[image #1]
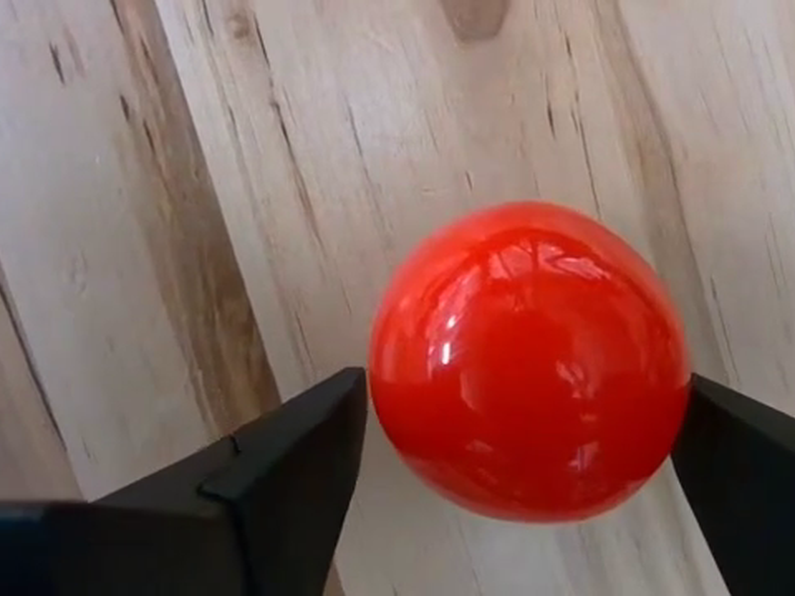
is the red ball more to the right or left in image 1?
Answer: right
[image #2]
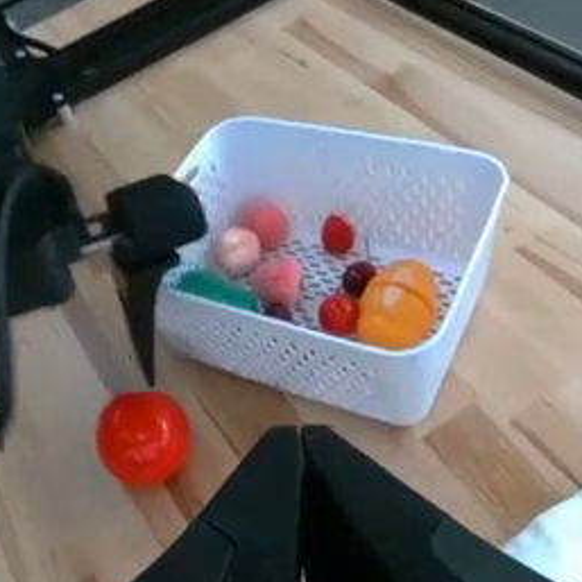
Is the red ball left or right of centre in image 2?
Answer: left
